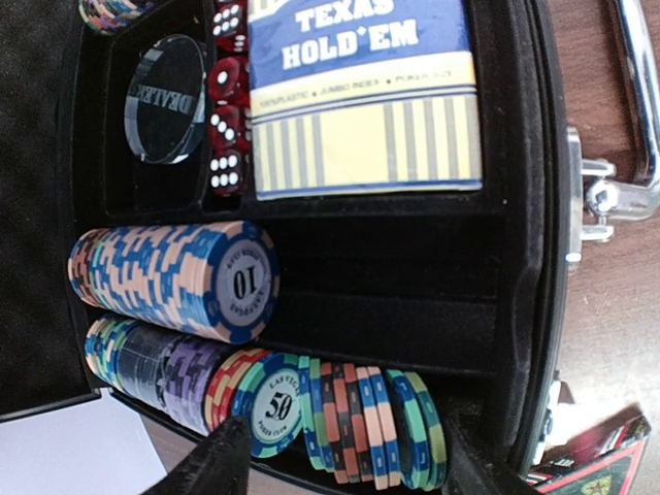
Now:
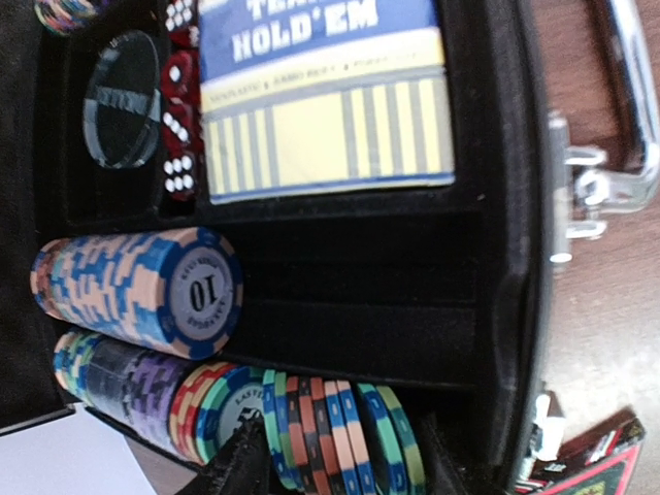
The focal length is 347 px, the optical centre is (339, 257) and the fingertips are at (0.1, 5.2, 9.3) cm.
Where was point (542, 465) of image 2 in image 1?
[552, 459]
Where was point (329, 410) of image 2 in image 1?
[361, 391]
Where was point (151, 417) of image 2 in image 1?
[185, 399]
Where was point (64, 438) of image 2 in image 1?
[84, 424]
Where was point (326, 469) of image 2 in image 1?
[356, 447]
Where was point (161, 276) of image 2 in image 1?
[209, 264]
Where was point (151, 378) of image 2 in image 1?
[187, 362]
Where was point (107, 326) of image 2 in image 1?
[149, 311]
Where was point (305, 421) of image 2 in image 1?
[339, 401]
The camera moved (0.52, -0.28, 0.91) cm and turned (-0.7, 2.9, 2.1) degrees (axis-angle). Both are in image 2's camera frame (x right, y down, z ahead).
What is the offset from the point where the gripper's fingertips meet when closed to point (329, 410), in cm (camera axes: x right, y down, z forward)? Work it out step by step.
Same point in image 1: (361, 391)
Lens distortion: small
Corrected for the turn = (361, 391) rotated by (0.7, -2.9, -2.1) degrees = (348, 385)
Disparity in y = 385 - 410 = -25 px
Pixels from centre = 385 - 257 = 128 px
Depth = (focal length · move down - pixels from centre · move ahead) / disparity = (347 · (-0.28) - 128 · 0.91) / (-25) = (-97.16 - 116.48) / (-25) = -213.64 / (-25) = 8.5 cm
Right of the camera ≈ -0.3 cm
Down from the camera ≈ 4.0 cm
Offset = (right, down, depth) - fingertips = (-0.3, 4.0, 8.5) - (0.1, 5.2, 9.3) = (-0.4, -1.2, -0.8) cm
Between the fingers? maybe
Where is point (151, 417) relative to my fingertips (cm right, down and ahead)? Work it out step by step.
Same point in image 1: (185, 399)
Lens distortion: too large to triangulate
Depth ≈ 9.5 cm
Right of the camera ≈ -6.2 cm
Down from the camera ≈ 5.3 cm
Offset = (right, down, depth) - fingertips = (-6.2, 5.3, 9.5) - (0.1, 5.2, 9.3) = (-6.3, 0.1, 0.2) cm
Between the fingers? no
